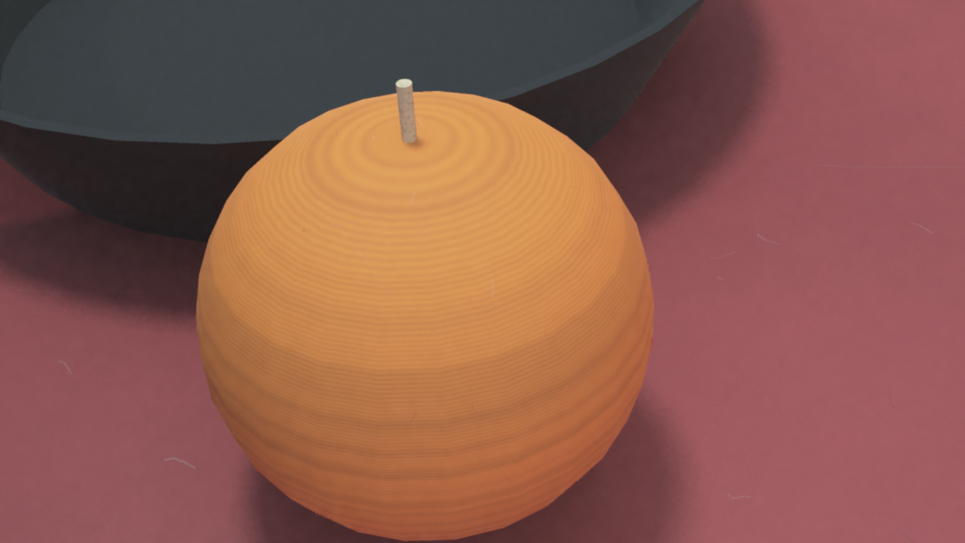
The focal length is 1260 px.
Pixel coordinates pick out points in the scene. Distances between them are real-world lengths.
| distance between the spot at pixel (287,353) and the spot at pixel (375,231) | 2.3 centimeters |
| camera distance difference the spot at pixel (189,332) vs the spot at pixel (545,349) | 8.8 centimeters |
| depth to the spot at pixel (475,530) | 21.1 centimeters |
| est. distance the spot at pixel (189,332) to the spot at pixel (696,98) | 15.1 centimeters |
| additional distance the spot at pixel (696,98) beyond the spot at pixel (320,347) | 15.5 centimeters |
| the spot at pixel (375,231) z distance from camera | 18.9 centimeters |
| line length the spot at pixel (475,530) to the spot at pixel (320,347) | 4.5 centimeters |
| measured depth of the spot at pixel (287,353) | 19.0 centimeters |
